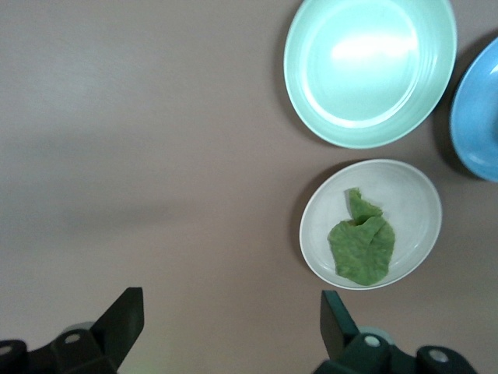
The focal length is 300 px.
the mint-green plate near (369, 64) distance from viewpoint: 363 millimeters
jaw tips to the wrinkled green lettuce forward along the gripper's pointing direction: 260 millimeters
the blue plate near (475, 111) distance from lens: 377 millimeters
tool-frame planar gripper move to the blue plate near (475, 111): right by 292 millimeters, up by 143 millimeters
